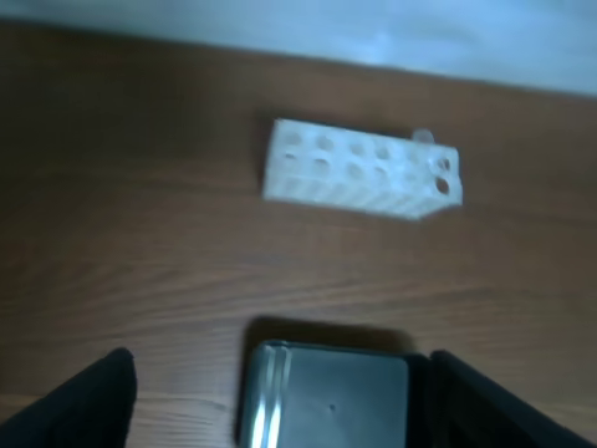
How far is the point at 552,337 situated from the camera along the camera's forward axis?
1.589ft

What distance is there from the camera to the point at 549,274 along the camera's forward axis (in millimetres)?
500

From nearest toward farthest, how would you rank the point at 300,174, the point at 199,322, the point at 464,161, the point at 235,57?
the point at 300,174
the point at 199,322
the point at 235,57
the point at 464,161

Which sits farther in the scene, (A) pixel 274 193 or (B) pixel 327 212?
(B) pixel 327 212

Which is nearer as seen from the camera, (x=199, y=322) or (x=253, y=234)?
(x=199, y=322)

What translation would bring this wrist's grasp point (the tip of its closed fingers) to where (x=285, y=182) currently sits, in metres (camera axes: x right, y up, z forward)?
(-0.008, 0.076, 0.294)

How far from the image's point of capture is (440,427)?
89 millimetres

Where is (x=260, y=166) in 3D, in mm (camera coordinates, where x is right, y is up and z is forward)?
(-43, 65, 453)

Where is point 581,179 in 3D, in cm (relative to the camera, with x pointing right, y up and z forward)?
(36.6, 5.7, 53.9)

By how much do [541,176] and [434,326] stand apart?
24.6 centimetres

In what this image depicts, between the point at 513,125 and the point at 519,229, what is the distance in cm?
13.8

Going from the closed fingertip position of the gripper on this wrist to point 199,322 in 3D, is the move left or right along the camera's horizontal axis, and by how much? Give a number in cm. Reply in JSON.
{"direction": "left", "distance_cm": 9.6}

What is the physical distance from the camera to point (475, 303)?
47.3cm

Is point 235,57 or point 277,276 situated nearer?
point 277,276

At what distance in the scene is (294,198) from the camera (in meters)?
0.441

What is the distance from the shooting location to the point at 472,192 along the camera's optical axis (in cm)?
50.2

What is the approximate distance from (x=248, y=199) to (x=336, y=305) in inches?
5.90

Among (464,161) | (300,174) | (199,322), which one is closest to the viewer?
(300,174)

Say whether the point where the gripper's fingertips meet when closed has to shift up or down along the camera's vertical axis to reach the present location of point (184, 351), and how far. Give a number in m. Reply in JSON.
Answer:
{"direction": "down", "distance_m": 0.092}

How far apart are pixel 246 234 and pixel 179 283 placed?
0.087 m

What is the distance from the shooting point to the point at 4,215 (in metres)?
0.387

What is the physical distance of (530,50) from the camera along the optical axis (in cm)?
46.8

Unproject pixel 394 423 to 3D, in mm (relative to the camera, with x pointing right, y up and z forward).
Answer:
(99, -207, 421)

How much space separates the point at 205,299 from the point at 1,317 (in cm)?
19.4

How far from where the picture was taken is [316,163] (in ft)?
1.226

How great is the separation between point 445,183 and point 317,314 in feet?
0.610

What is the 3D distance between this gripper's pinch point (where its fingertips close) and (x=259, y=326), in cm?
33.1
